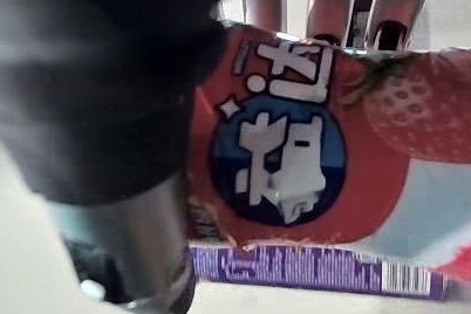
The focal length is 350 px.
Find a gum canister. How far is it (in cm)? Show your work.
Pixel: (370, 162)
Edges: (356, 250), (376, 55)
Apparent size = √((376 − 356)² + (250 − 55)²) = 196 px
Actual size ≈ 4.9 cm
Depth = focal length × actual size / apparent size = 350 × 4.9 / 196 = 8.8 cm
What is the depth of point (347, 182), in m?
0.08
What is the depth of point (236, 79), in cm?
8.4
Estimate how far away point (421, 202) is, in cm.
8.2
